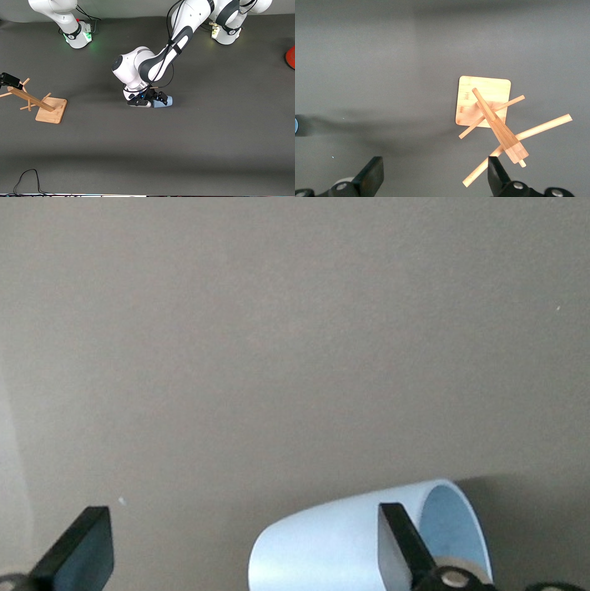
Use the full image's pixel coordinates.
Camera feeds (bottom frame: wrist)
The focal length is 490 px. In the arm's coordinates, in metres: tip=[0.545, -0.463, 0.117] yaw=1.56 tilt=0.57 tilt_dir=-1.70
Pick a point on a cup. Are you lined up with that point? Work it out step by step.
Cup: pixel (343, 568)
Spot straight below the gripper: (379, 461)
Gap right in the picture ~ 0.021 m, after correcting for the viewing angle (in raw pixels, the point is left of the landing spot)
Gap up in the picture ~ -0.019 m
Picture right, in the arm's axes = (cos(yaw), sin(yaw)) = (cos(1.56), sin(1.56)) = (0.011, 1.000)
Picture up, in the arm's axes = (-sin(yaw), cos(yaw)) = (-1.000, 0.011)
Move = gap right * picture right + gap up * picture up = 0.021 * (0.011, 1.000) + (-0.019) * (-1.000, 0.011) = (0.019, 0.021) m
Target = tip + move = (0.545, -0.463) + (0.019, 0.021) = (0.564, -0.442) m
Length of the move = sqrt(0.019**2 + 0.021**2) = 0.028 m
Lined up (within 0.02 m)? 0.028 >= 0.02, so no
